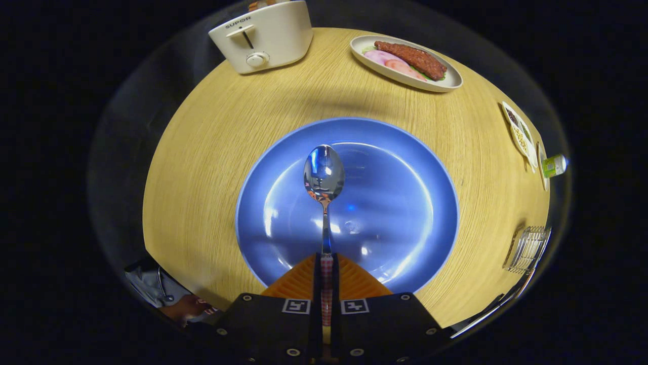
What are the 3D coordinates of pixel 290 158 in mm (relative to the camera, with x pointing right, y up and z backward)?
(-38, 35, -161)

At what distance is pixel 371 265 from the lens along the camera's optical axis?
15.2cm

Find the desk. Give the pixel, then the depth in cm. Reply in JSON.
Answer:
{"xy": [202, 177], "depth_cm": 19.0}

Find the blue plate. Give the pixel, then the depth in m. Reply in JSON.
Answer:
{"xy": [405, 203], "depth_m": 0.157}

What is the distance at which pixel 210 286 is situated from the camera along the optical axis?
17.2 centimetres

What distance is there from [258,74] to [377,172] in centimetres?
27.5

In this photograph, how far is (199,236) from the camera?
0.593 ft

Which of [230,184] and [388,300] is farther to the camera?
[230,184]

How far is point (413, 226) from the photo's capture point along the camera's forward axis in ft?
0.502

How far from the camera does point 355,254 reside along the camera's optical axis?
6.12 inches

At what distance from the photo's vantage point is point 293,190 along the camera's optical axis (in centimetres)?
16.5

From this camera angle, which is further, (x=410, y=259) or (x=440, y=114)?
(x=440, y=114)

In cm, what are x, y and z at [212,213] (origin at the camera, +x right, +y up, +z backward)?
(-15.6, -3.8, -18.2)

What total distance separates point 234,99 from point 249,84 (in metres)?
0.039

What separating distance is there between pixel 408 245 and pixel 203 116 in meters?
0.382

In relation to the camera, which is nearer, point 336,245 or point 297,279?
point 297,279

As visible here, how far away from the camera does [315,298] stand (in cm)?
7.4

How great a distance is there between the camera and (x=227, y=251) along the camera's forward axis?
0.573 feet

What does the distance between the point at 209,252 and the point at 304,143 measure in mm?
216
